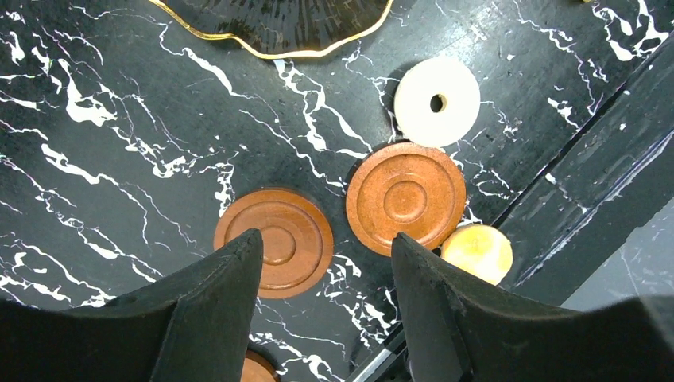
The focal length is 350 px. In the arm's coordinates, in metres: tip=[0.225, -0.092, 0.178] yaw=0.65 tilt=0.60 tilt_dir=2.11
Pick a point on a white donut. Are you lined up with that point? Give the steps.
White donut: at (441, 79)
Going straight down, the gripper lands at: (314, 162)
Error right in the picture ≈ 0.098 m
Error up in the picture ≈ 0.070 m
Picture right, in the arm's axes = (cos(yaw), sin(yaw)) = (cos(0.65), sin(0.65)) = (0.796, 0.605)
Picture up, in the arm's axes = (-sin(yaw), cos(yaw)) = (-0.605, 0.796)
Move = error right · picture right + error up · picture up = 0.098 · (0.796, 0.605) + 0.070 · (-0.605, 0.796) = (0.036, 0.115) m
Target = tip + move = (0.225, -0.092) + (0.036, 0.115) = (0.261, 0.023) m
Length of the move = √(0.036² + 0.115²) = 0.121 m
Lined up (within 0.02 m)? 0.121 ≥ 0.02, so no
